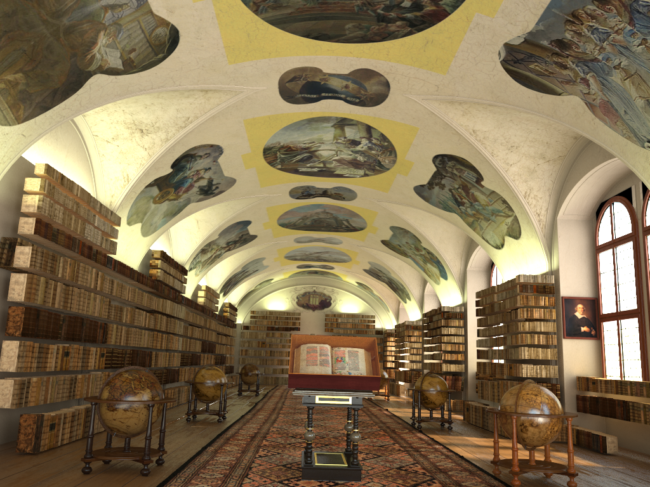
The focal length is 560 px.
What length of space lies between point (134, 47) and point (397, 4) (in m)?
4.42

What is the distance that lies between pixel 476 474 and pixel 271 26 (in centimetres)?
814

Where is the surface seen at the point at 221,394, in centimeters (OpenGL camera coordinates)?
(-263, -354, -1429)

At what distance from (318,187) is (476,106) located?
8.24 m

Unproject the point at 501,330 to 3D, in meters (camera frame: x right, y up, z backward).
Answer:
(4.59, -1.97, -14.61)

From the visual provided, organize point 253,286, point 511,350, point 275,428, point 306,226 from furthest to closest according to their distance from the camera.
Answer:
point 253,286, point 306,226, point 511,350, point 275,428

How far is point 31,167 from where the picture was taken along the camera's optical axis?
34.2 feet

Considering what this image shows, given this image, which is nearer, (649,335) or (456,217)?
(649,335)

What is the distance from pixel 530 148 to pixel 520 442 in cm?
739

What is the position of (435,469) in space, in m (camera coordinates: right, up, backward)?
(1.71, -3.31, -8.67)

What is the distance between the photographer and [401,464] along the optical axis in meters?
8.98

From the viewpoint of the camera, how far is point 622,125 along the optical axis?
936 centimetres

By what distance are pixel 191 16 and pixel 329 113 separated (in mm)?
4959

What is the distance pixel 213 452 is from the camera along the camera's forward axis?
9520 mm

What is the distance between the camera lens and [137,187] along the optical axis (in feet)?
45.3

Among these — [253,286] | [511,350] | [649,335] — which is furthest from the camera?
[253,286]

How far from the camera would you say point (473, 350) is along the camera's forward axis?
825 inches

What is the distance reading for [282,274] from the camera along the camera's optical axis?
3727cm

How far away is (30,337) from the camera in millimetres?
9304

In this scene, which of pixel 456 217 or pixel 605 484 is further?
pixel 456 217

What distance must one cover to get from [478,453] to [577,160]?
6.94 m

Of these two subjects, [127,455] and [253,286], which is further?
[253,286]

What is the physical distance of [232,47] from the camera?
34.1 ft
